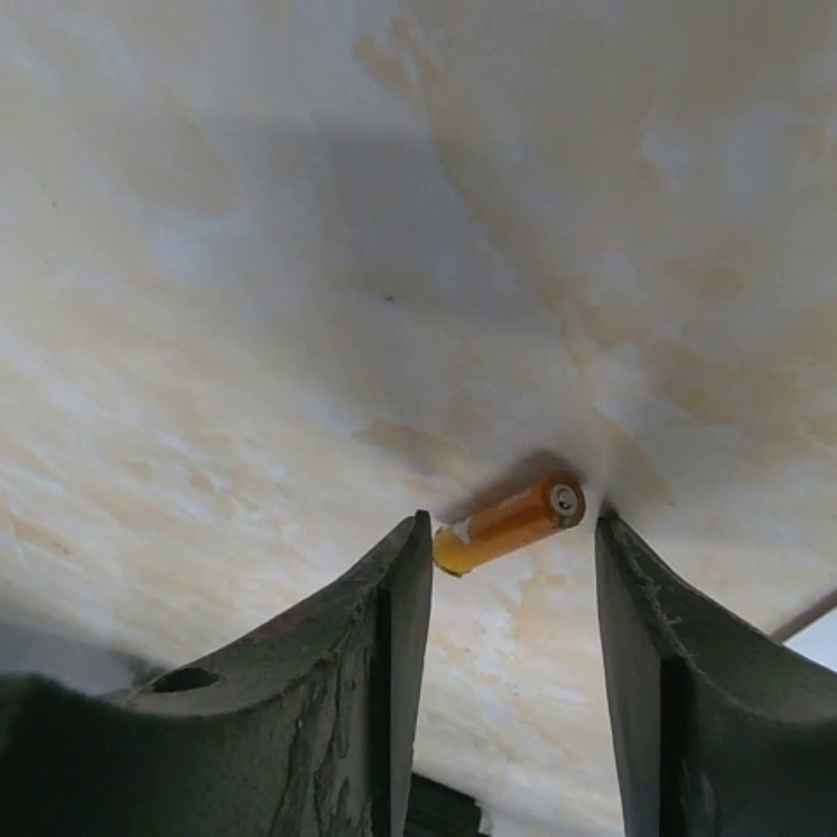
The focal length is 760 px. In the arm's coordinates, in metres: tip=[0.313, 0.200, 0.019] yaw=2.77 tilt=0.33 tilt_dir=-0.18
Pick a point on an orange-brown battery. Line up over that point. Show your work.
Orange-brown battery: at (541, 510)
Spot straight below the gripper: (513, 527)
Offset right in the picture: about 0.006 m
Offset up in the picture: about 0.010 m
Picture right, in the arm's axes = (cos(yaw), sin(yaw)) = (cos(2.77), sin(2.77)) = (-0.932, 0.363)
Picture up, in the arm's axes = (-sin(yaw), cos(yaw)) = (-0.363, -0.932)
Move = offset right * picture right + offset up * picture up = 0.006 * (-0.932, 0.363) + 0.010 * (-0.363, -0.932) = (-0.009, -0.007) m
Goal = tip + move = (0.313, 0.200) + (-0.009, -0.007) = (0.304, 0.193) m
Distance to move = sqrt((-0.009)^2 + (-0.007)^2) = 0.011 m
Lined up before the move (within 0.02 m)? 0.011 < 0.02, so yes
